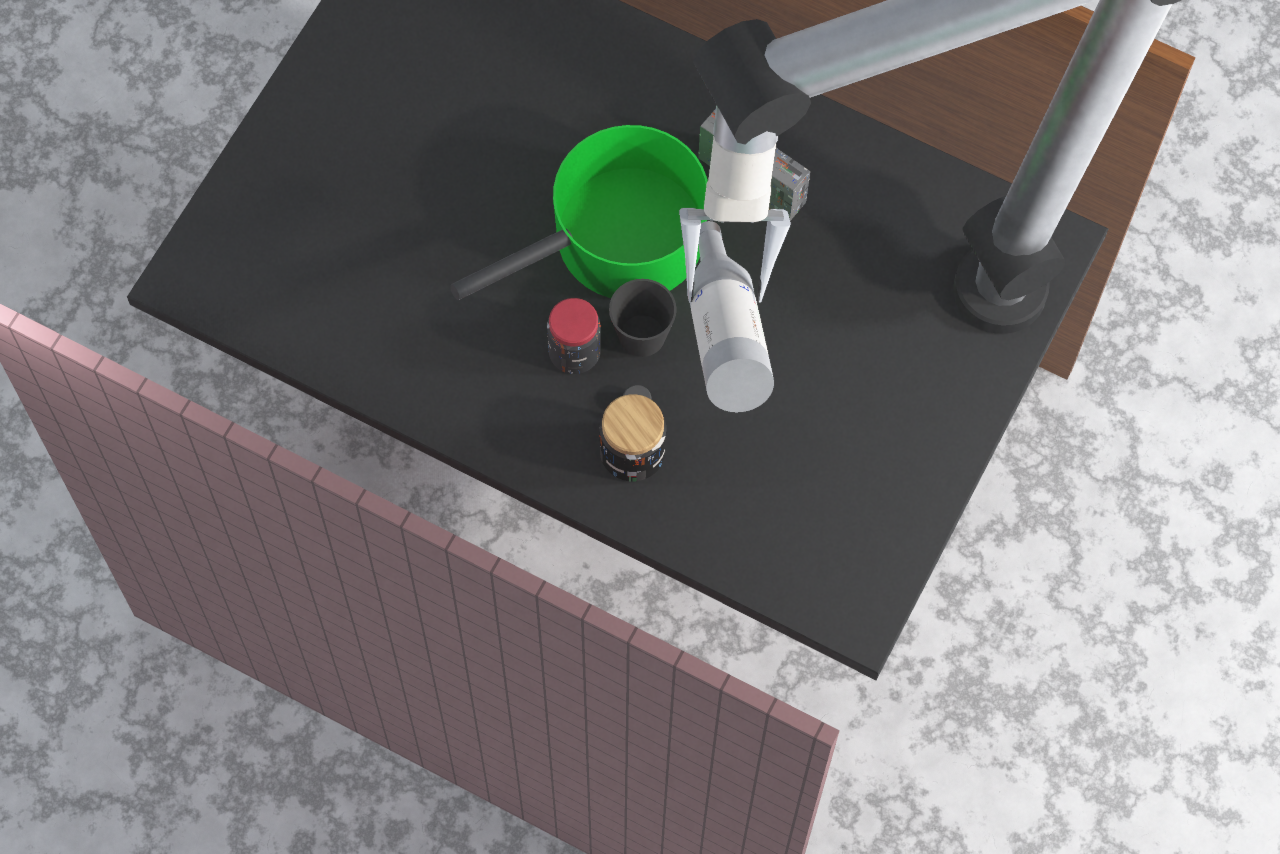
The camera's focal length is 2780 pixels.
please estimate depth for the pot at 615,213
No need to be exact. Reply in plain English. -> It's roughly 12 feet from the lens.
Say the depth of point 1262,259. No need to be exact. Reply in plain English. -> I'd estimate 15 feet.
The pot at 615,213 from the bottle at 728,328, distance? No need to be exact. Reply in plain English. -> Roughly 2 feet.
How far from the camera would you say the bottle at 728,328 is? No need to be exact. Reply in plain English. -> Somewhere near 10 feet.
